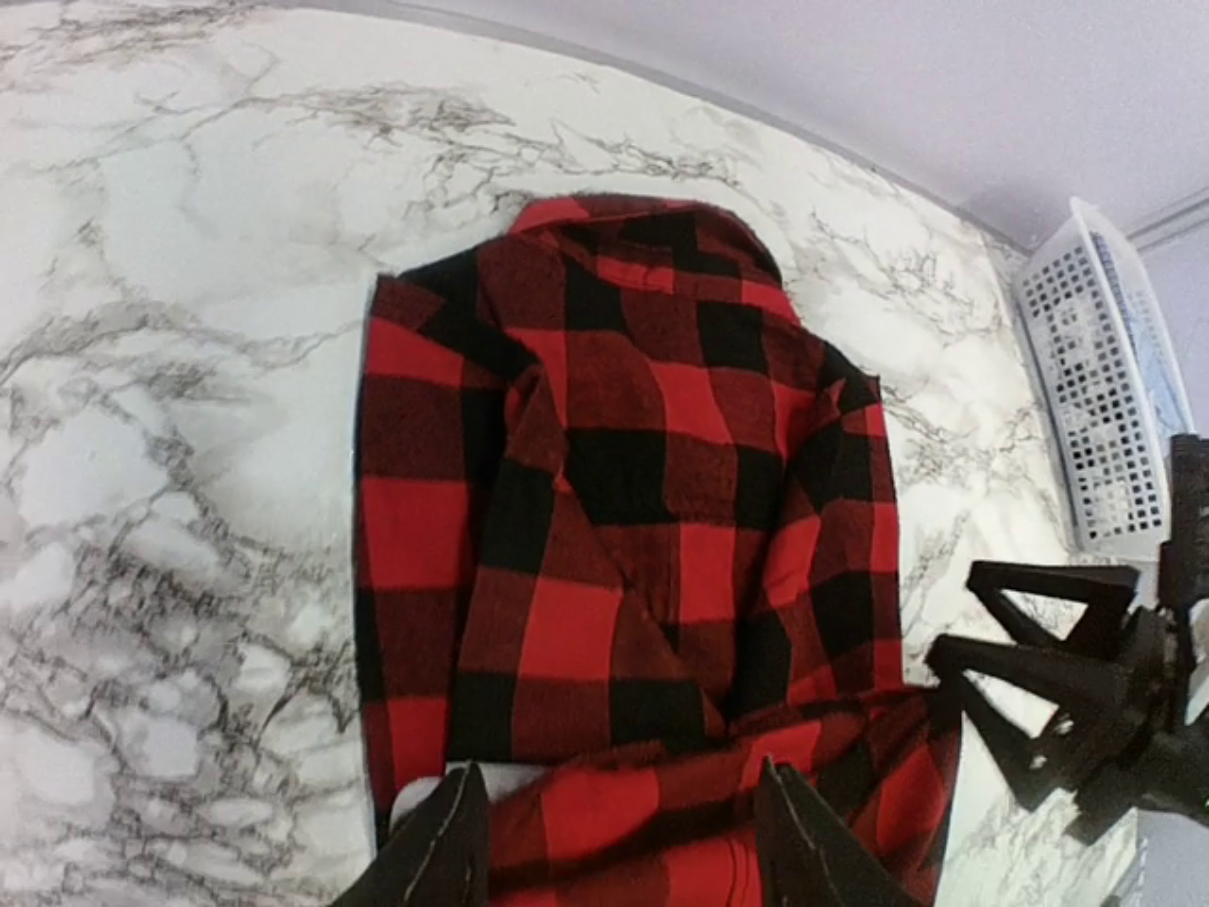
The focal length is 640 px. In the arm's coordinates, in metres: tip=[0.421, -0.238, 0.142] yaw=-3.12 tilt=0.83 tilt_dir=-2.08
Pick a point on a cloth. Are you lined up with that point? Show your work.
Cloth: at (628, 518)
Going straight down, the gripper lands at: (444, 711)
Offset right in the picture ≈ 0.071 m
Offset up in the picture ≈ 0.071 m
Picture right, in the arm's axes = (cos(yaw), sin(yaw)) = (cos(-3.12), sin(-3.12)) = (-1.000, -0.022)
Picture up, in the arm's axes = (-sin(yaw), cos(yaw)) = (0.022, -1.000)
Move = offset right * picture right + offset up * picture up = 0.071 * (-1.000, -0.022) + 0.071 * (0.022, -1.000) = (-0.069, -0.073) m
Target = tip + move = (0.421, -0.238) + (-0.069, -0.073) = (0.352, -0.311) m
Length of the move = sqrt((-0.069)^2 + (-0.073)^2) = 0.100 m
Lined up (within 0.02 m)? 0.100 >= 0.02, so no
